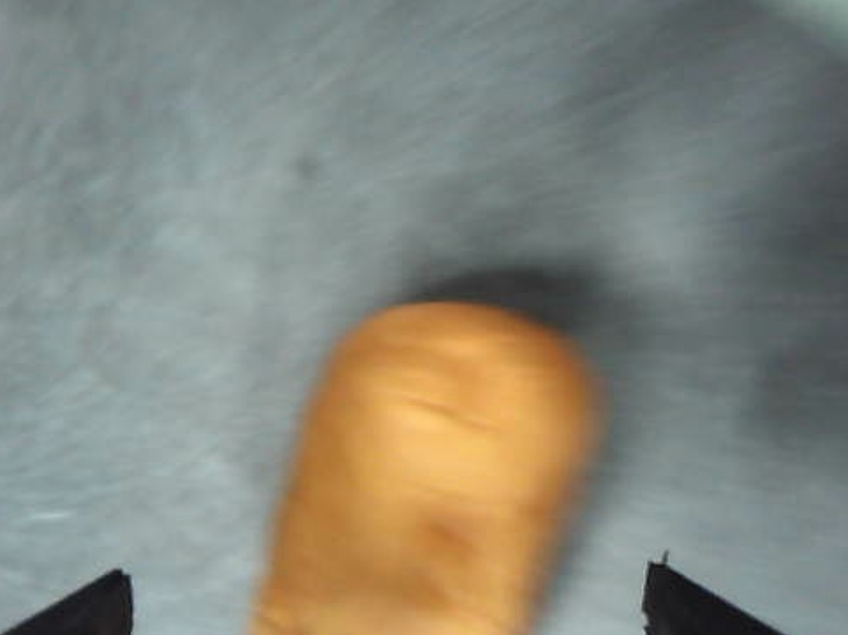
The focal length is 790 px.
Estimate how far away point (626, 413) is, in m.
0.158
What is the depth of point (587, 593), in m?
0.167
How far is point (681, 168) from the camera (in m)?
0.148
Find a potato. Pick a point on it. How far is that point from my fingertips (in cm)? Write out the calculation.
Where the fingertips would meet: pixel (394, 594), depth ≈ 12.3 cm
Potato: pixel (446, 445), depth ≈ 11.8 cm
Ahead = object depth − fingertip depth = 11.8 − 12.3 = -0.5 cm
Right of the fingertips ≈ 0.8 cm
Down from the fingertips ≈ -2.3 cm
Total distance = √(ahead² + right² + down²) = √((-0.5)² + 0.8² + (-2.3)²) = 2.5 cm
